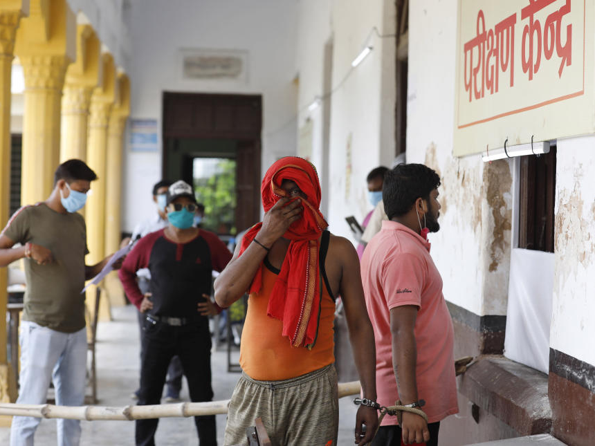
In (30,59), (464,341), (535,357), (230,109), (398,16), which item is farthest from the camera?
(230,109)

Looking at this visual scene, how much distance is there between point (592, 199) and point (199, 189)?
821 inches

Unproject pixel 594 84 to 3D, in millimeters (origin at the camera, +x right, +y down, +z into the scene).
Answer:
(950, -445, 2305)

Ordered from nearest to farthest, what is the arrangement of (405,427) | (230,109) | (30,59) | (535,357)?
(405,427), (535,357), (30,59), (230,109)

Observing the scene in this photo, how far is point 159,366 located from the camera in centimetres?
392

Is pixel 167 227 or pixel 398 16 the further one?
pixel 398 16

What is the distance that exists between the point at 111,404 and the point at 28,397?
2.21 meters

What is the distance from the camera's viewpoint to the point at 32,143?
7522 millimetres

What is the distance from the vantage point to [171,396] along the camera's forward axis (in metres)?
5.95

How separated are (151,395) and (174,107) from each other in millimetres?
10536

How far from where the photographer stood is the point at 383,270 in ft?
8.13

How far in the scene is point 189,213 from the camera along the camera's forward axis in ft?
13.5

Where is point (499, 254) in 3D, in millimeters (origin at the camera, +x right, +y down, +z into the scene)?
(966, 149, 3459)

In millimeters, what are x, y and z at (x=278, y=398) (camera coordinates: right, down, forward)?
(-58, 534, 2209)

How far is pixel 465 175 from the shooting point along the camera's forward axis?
147 inches

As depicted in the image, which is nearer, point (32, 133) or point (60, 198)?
point (60, 198)

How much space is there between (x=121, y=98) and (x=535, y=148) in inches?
458

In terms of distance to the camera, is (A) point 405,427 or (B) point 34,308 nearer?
(A) point 405,427

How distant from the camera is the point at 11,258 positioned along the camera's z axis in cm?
390

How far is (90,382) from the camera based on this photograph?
249 inches

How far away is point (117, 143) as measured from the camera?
524 inches

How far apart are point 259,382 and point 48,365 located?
2015mm

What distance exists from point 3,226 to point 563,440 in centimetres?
452
